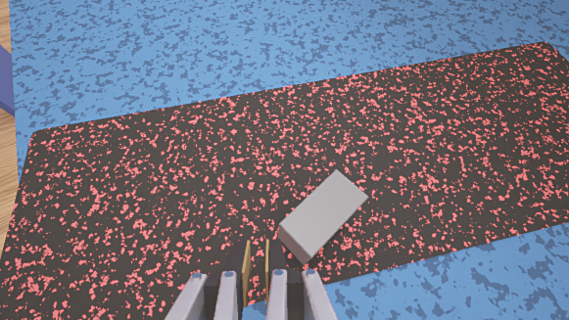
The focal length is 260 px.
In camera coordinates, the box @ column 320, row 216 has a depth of 17.9 cm.
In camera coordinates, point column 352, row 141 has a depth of 26.8 cm.
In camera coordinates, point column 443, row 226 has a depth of 23.0 cm.
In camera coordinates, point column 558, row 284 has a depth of 21.4 cm.
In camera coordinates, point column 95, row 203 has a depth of 22.7 cm.
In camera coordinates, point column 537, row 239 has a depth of 23.0 cm.
